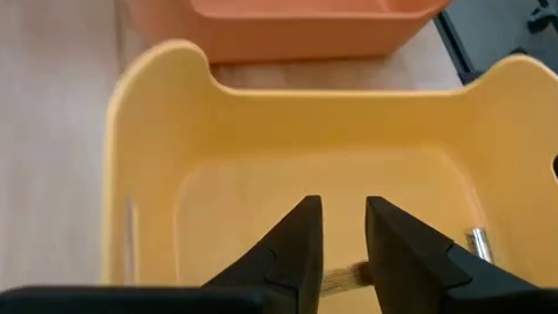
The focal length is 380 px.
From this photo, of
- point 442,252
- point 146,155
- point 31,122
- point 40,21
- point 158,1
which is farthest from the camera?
point 40,21

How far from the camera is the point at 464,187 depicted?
225 mm

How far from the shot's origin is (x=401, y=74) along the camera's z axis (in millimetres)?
267

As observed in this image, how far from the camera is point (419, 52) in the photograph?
28.3cm

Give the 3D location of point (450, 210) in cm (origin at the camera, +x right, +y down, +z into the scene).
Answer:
(10.4, 3.2, 21.9)

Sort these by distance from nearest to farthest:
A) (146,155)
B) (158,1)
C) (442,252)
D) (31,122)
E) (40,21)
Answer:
(442,252)
(146,155)
(158,1)
(31,122)
(40,21)

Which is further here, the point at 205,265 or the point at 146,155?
the point at 205,265

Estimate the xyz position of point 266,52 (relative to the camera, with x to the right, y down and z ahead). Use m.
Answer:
(-0.007, -0.061, 0.220)

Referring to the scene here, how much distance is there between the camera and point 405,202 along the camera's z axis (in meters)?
0.216

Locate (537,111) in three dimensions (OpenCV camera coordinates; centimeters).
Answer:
(13.3, -2.3, 18.0)

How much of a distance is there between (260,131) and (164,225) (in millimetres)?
63

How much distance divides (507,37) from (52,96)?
1765mm

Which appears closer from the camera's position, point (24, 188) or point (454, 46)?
point (24, 188)

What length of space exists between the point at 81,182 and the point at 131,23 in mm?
105

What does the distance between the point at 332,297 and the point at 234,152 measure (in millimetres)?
89

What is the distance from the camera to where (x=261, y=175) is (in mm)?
205

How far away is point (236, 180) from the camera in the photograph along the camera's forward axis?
0.201m

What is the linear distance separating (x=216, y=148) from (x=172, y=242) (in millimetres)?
49

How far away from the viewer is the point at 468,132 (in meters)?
0.215

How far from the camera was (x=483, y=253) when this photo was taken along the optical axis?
20.7 cm

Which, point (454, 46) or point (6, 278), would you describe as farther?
point (454, 46)

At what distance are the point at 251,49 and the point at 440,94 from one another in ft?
0.352

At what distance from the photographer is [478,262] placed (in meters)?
0.065
